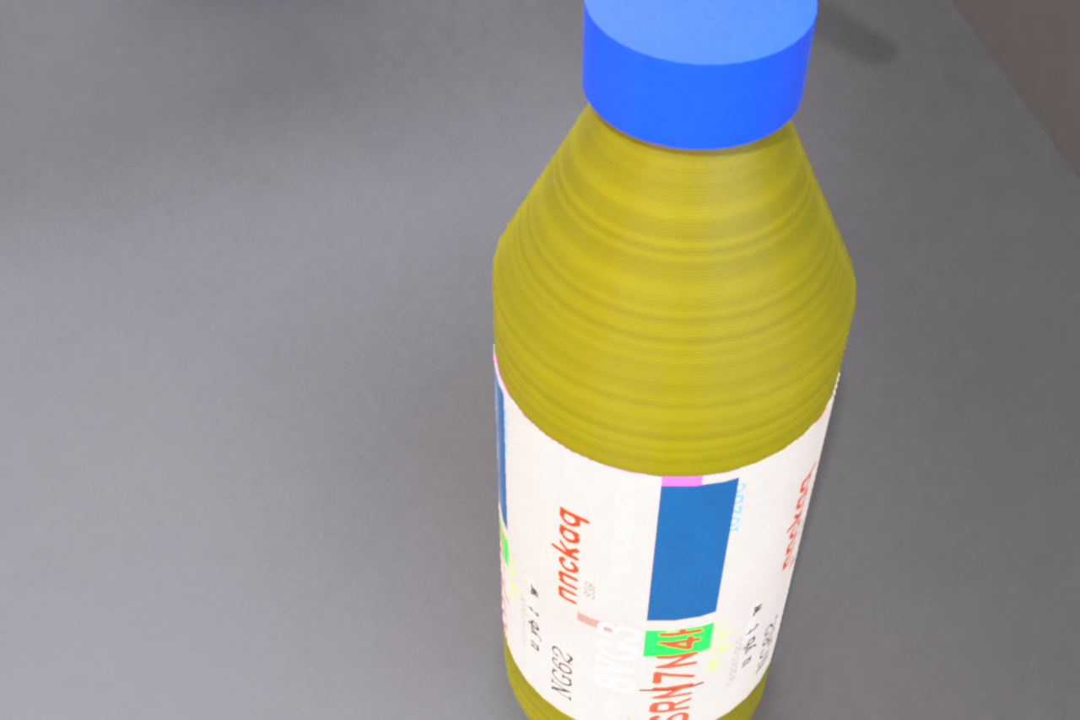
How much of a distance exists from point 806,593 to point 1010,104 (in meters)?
0.200

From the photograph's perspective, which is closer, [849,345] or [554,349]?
[554,349]

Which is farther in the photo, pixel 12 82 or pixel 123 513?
pixel 12 82

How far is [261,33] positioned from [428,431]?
7.21 inches

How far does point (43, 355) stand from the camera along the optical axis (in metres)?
0.353

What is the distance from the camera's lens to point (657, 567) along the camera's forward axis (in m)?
0.223

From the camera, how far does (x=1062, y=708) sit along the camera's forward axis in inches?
11.20

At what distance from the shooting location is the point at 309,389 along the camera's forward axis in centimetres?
34.5

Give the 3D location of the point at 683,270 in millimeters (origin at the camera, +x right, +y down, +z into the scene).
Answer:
(20, -12, 186)

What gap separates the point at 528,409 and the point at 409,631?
0.340ft

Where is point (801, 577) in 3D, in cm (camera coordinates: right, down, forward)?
(5.9, 4.9, 30.6)

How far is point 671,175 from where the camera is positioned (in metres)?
0.182

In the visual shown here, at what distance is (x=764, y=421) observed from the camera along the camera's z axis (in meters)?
0.200

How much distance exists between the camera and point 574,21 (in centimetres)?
45.7

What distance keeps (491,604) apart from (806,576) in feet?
0.232

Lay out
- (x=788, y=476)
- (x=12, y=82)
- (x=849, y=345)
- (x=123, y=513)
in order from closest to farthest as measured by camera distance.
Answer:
(x=788, y=476) < (x=123, y=513) < (x=849, y=345) < (x=12, y=82)

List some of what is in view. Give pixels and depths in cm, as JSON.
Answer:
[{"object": "bottle", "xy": [665, 367], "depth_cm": 19.2}]

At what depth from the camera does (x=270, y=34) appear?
0.452 metres
